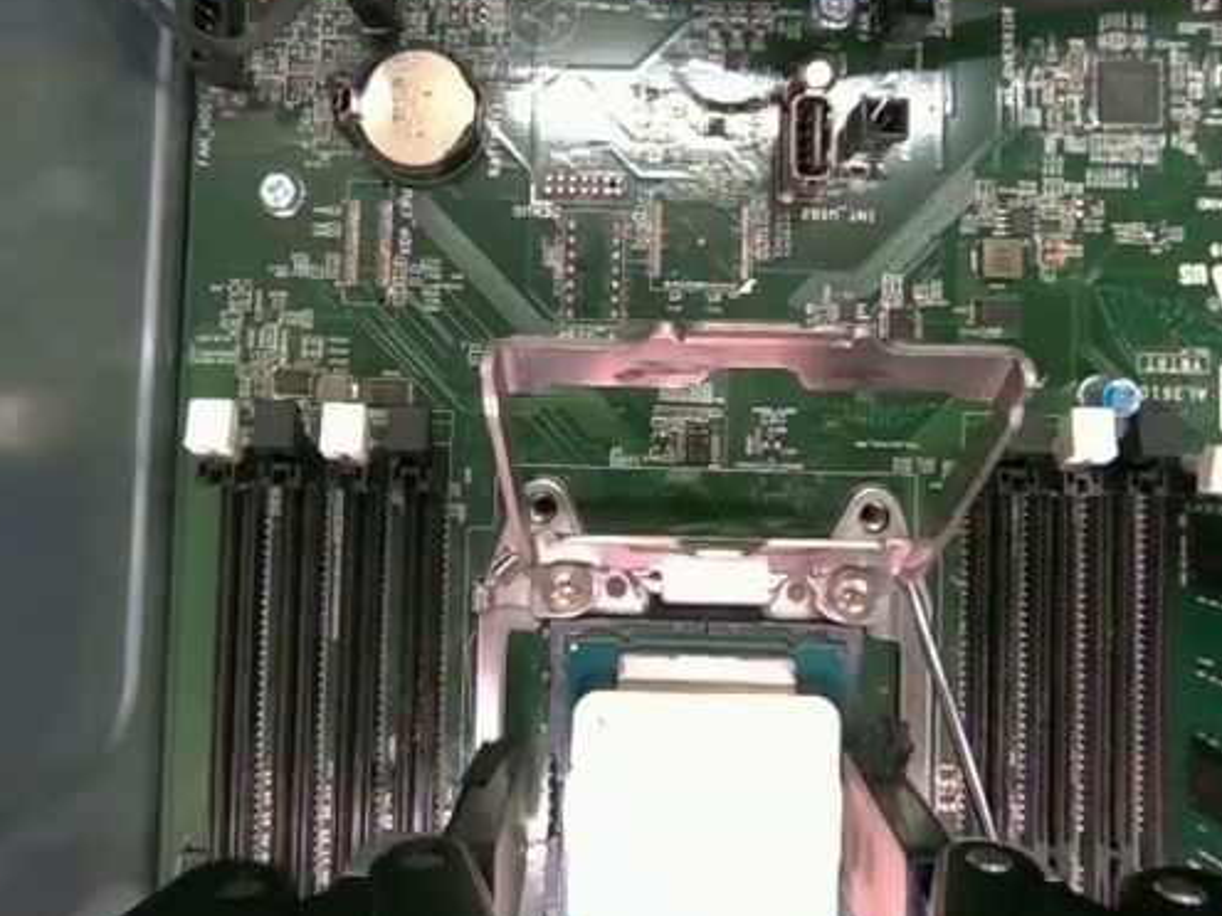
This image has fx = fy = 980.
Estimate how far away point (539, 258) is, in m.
0.169
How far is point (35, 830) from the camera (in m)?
0.133
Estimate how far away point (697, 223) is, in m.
0.169
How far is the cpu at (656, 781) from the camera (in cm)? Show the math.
Real span ≈ 4.4 cm
Edges: (556, 779), (839, 786)
Span in the image = sqrt((839 - 556)^2 + (786 - 779)^2) = 283 px
Depth = focal length * real span / span in the image = 980 * 4.4 / 283 = 15.2 cm
